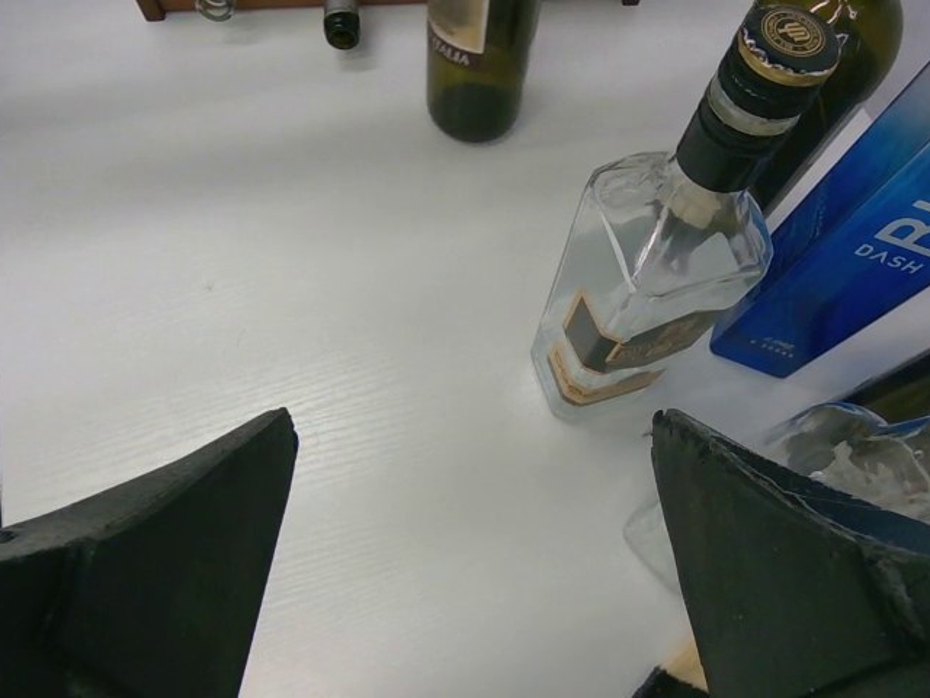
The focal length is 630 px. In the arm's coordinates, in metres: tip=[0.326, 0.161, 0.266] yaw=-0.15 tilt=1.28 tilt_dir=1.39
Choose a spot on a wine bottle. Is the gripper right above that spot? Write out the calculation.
Wine bottle: at (876, 32)
Going straight down, the gripper lands at: (438, 537)
Gap right in the image ≈ 0.187 m
Gap up in the image ≈ 0.199 m
Image right, in the arm's axes = (cos(yaw), sin(yaw)) = (cos(-0.15), sin(-0.15)) = (0.989, -0.149)
Image up, in the arm's axes = (-sin(yaw), cos(yaw)) = (0.149, 0.989)
Move = gap right · image right + gap up · image up = 0.187 · (0.989, -0.149) + 0.199 · (0.149, 0.989) = (0.215, 0.169) m
Goal = tip + move = (0.326, 0.161) + (0.215, 0.169) = (0.541, 0.330) m
Length of the move = √(0.215² + 0.169²) = 0.273 m
Lined up (within 0.02 m)? 0.273 ≥ 0.02, so no
